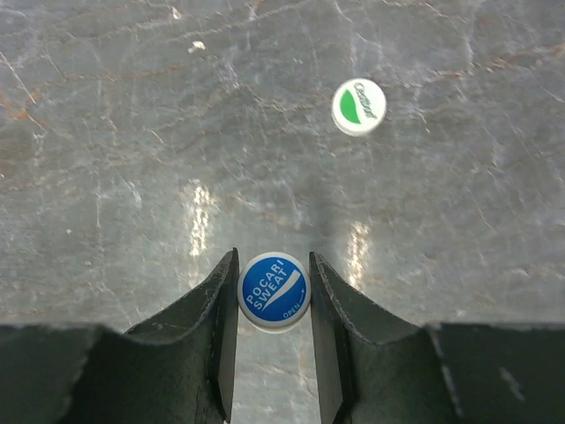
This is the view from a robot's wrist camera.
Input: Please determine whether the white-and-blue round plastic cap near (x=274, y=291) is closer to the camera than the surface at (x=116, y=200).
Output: yes
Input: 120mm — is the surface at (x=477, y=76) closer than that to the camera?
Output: no
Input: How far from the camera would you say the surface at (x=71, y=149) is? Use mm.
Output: 236mm or so.
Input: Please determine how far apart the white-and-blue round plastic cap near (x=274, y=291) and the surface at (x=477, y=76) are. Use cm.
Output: It's about 18.9cm.
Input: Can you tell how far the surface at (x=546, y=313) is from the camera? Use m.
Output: That's 0.212m.
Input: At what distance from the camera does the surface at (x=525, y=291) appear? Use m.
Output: Estimated at 0.213m.
